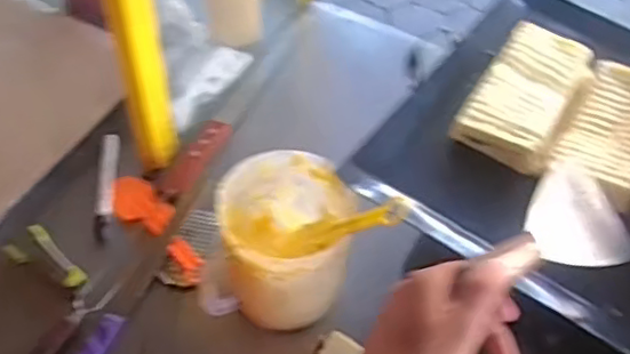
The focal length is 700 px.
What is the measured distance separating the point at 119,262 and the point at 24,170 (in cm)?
18.1

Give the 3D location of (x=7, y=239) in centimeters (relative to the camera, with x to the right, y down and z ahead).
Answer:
(-33.1, 6.7, 75.9)

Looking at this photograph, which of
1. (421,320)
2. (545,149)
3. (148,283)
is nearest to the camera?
(421,320)

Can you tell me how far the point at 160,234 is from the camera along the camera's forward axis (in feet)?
2.51

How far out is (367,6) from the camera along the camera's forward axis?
7.663 ft

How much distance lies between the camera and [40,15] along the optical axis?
92.9 cm

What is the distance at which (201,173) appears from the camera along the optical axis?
2.686ft

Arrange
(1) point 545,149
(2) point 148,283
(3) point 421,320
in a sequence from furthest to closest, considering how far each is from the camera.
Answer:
(2) point 148,283 > (1) point 545,149 > (3) point 421,320

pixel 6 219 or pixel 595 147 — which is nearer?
pixel 595 147

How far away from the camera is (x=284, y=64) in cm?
99.7

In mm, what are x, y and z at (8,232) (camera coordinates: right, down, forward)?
(-331, 60, 762)

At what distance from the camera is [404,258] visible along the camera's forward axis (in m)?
0.75

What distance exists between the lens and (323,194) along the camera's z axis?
70.4 cm

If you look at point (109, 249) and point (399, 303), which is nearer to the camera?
point (399, 303)

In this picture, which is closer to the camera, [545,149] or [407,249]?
[545,149]

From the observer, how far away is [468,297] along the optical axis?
0.45 m

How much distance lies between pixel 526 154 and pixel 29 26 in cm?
65.4

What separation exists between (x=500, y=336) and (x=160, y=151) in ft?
1.53

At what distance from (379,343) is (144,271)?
14.46 inches

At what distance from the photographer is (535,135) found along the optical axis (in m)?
0.67

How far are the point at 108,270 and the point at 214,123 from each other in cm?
22.7

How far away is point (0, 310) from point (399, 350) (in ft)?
1.62

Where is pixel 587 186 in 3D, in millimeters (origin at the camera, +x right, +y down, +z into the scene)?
(230, 8, 593)
